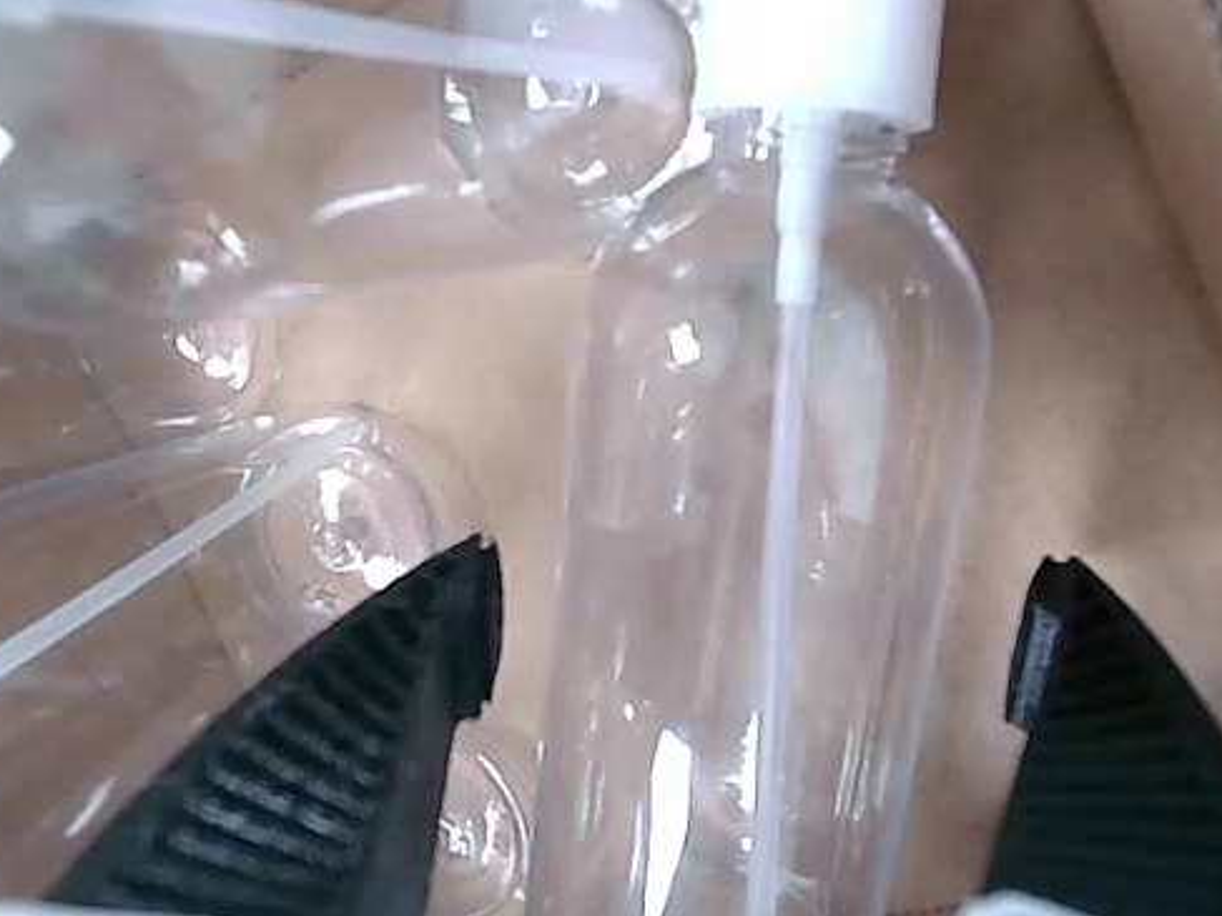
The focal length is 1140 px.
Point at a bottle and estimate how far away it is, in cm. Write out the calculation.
Position in the image: (686, 653)
Opposite edges: (576, 418), (969, 467)
Size in pixels = √((969 - 576)² + (467 - 418)²) = 396 px
Real size ≈ 5.0 cm
Depth = focal length × real size / size in pixels = 1140 × 5.0 / 396 = 14.4 cm
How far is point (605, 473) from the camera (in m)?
0.150
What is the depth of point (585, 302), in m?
0.146
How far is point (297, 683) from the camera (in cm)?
10.3
